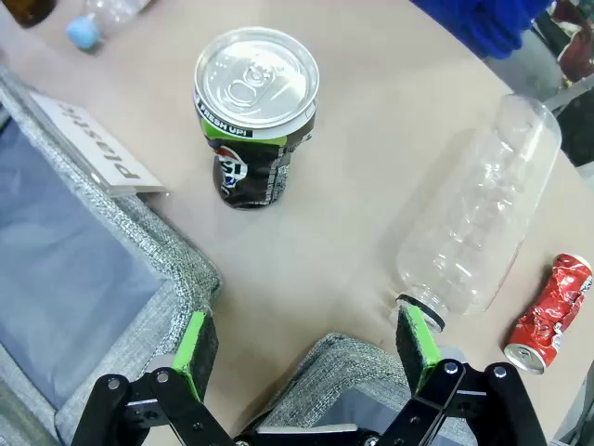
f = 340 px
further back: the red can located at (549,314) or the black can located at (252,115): the red can
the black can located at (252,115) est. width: 5.1cm
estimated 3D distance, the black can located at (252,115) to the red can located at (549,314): 31.9cm
